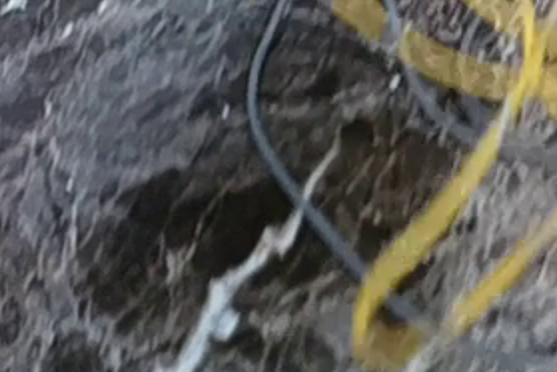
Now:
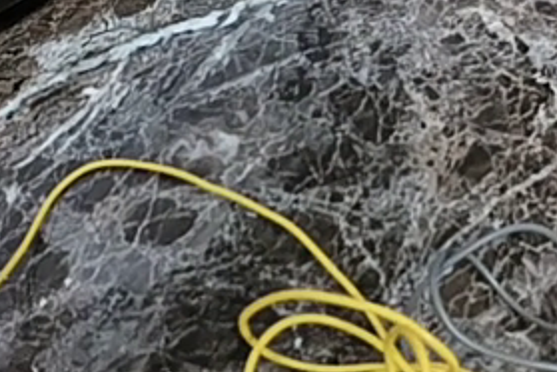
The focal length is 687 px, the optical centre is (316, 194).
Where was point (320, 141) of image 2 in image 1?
out of view
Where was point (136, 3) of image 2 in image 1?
out of view
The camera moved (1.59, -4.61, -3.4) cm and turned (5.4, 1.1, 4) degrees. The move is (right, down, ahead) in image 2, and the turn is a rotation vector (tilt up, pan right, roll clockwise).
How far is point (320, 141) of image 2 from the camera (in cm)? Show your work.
Match in image 1: out of view, so can't triangulate
Depth by eye ≈ 19.2 cm
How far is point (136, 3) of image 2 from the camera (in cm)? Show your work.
Match in image 1: out of view, so can't triangulate
Depth by eye ≈ 21.7 cm
